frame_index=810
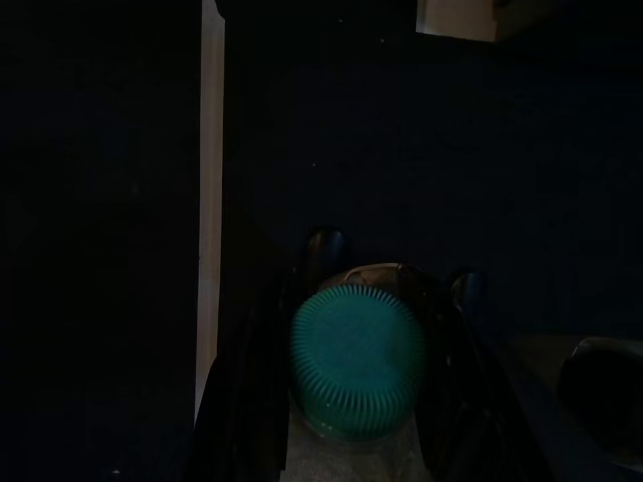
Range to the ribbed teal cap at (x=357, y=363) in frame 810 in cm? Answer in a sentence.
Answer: Judging by eye, the ribbed teal cap at (x=357, y=363) in frame 810 is 7.9 cm from the camera.
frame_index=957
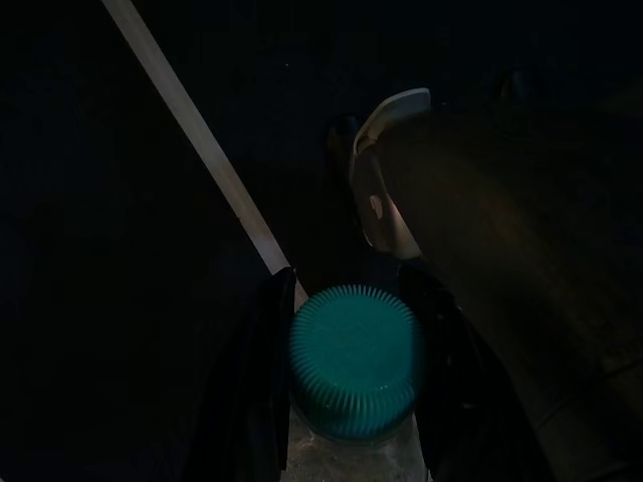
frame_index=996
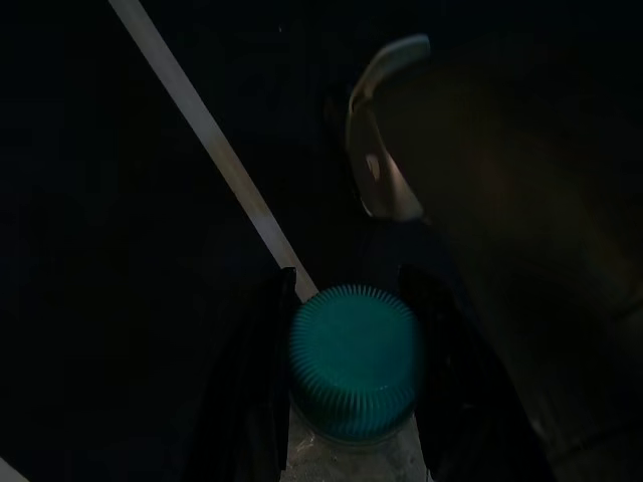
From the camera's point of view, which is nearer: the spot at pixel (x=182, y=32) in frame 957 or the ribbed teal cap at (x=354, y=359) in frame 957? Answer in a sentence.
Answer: Looking at the spot at pixel (x=182, y=32) in frame 957 and the ribbed teal cap at (x=354, y=359) in frame 957, the camera sits closer to the ribbed teal cap at (x=354, y=359) in frame 957.
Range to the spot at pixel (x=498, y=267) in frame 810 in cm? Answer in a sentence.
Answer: The distance from the camera to the spot at pixel (x=498, y=267) in frame 810 comes out to 64.6 cm.
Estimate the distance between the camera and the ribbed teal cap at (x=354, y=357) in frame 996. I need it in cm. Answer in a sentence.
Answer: Looking through the camera, the ribbed teal cap at (x=354, y=357) in frame 996 is about 8.0 cm away.
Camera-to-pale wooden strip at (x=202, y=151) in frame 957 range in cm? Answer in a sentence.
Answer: The range from the camera to the pale wooden strip at (x=202, y=151) in frame 957 is 53.2 cm.
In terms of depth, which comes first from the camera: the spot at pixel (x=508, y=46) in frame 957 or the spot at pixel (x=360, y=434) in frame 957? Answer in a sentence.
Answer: Comparing the spot at pixel (x=508, y=46) in frame 957 and the spot at pixel (x=360, y=434) in frame 957, the smaller distance from the camera belongs to the spot at pixel (x=360, y=434) in frame 957.
